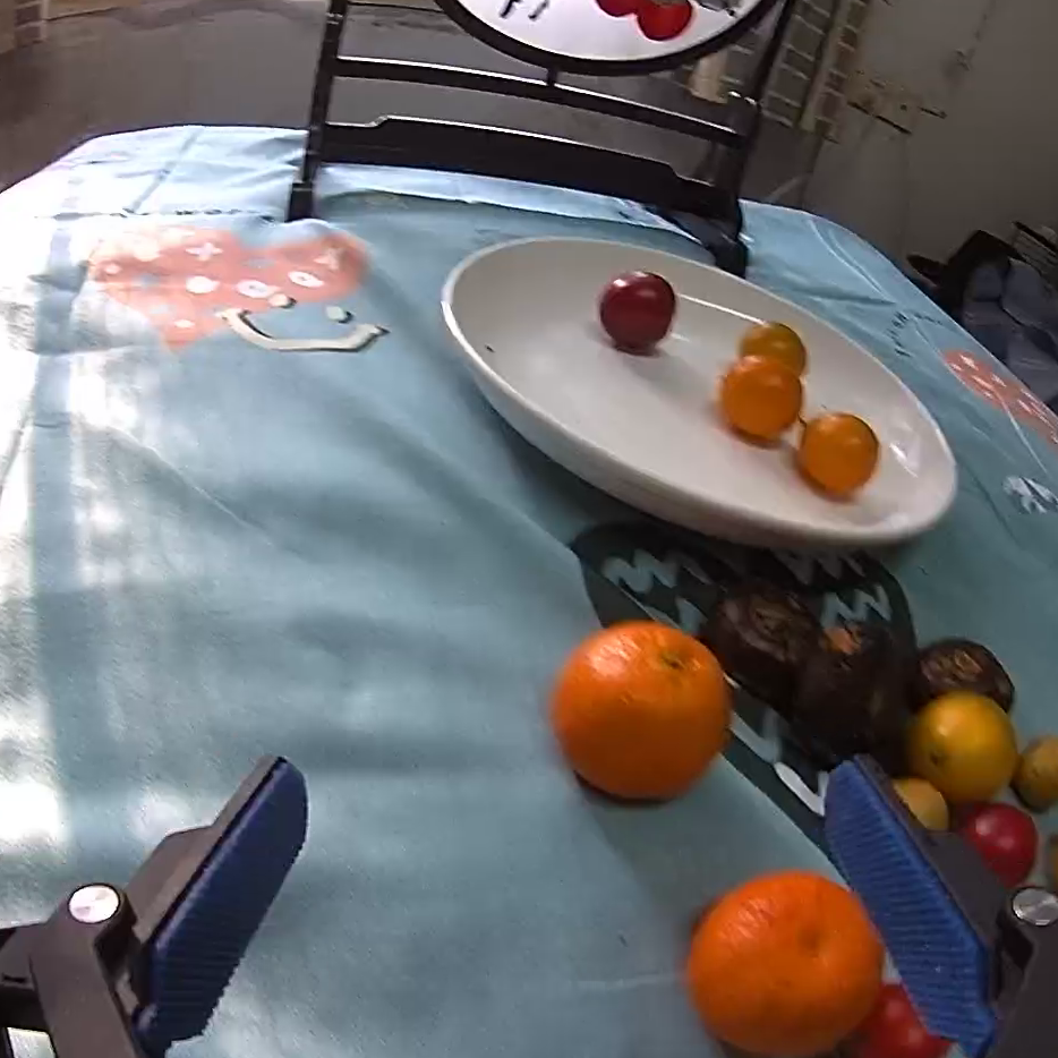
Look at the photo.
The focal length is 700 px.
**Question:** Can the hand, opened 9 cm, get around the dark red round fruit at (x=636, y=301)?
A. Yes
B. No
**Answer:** A

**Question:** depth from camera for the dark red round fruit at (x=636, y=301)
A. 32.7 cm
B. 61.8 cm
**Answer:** A

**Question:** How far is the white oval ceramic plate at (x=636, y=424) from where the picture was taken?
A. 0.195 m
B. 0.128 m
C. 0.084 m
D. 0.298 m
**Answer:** D

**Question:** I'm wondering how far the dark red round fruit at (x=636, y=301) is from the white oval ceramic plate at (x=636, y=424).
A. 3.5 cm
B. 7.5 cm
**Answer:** B

